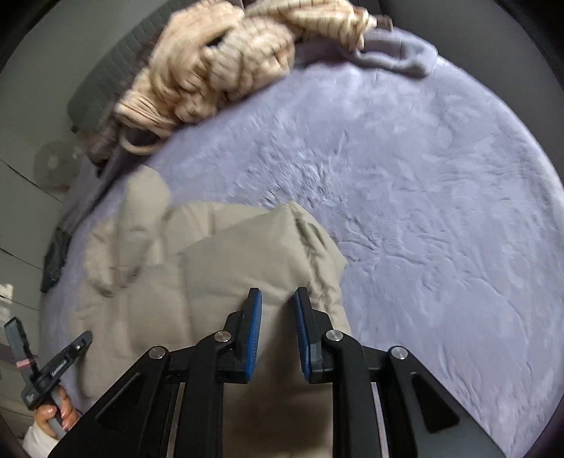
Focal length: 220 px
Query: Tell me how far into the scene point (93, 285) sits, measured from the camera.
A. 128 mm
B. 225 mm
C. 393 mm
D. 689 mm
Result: B. 225 mm
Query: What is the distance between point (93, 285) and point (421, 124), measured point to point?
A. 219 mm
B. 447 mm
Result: B. 447 mm
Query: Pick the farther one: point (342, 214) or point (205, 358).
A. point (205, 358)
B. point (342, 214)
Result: B. point (342, 214)
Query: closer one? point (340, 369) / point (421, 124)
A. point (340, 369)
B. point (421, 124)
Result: A. point (340, 369)
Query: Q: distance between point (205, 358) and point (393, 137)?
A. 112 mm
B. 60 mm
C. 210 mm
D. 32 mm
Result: C. 210 mm
